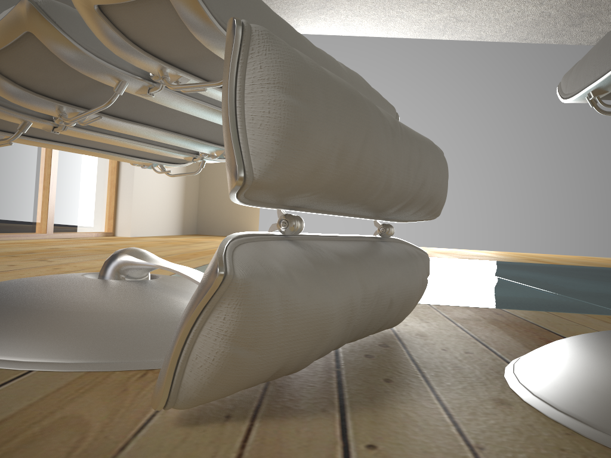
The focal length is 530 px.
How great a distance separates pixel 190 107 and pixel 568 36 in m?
6.36

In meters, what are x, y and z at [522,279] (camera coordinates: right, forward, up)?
(0.83, 2.01, -0.25)

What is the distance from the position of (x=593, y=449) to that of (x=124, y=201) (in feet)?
13.5

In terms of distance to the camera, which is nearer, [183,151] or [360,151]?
[360,151]

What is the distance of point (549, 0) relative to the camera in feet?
16.6

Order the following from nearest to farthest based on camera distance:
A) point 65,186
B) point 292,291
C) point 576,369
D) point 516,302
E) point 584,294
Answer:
1. point 292,291
2. point 576,369
3. point 516,302
4. point 584,294
5. point 65,186

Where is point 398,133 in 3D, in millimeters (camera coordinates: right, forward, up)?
(100, 570, 86)

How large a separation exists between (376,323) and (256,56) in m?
0.38

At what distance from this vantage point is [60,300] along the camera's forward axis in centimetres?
62

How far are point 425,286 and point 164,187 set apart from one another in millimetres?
4447

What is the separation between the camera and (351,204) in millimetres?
540

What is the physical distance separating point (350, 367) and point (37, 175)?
2971 millimetres

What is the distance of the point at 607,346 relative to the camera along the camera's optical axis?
0.55m

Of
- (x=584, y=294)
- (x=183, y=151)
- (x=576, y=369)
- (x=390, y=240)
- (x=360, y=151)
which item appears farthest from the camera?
(x=584, y=294)

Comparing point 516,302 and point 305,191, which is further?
point 516,302

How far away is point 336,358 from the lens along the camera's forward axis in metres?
0.63

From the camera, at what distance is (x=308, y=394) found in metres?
0.49

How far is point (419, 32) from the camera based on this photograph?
6.04 meters

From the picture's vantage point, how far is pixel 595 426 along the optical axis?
42cm

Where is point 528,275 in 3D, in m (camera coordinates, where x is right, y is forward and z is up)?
(0.97, 2.30, -0.27)

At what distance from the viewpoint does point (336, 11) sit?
18.3ft

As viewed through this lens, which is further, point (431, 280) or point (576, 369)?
point (431, 280)

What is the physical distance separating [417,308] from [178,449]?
2.65ft
